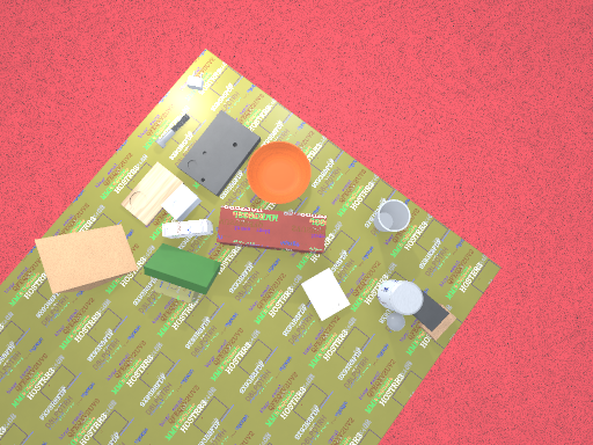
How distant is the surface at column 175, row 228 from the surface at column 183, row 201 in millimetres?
70
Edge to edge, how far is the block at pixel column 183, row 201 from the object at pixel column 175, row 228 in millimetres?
9
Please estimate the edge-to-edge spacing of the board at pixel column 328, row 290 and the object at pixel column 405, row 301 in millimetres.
66
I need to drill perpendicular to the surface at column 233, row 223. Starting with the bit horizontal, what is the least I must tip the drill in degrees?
90
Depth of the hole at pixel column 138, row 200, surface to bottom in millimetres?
4
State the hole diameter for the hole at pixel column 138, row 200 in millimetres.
41
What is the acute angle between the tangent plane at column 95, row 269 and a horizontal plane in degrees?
47
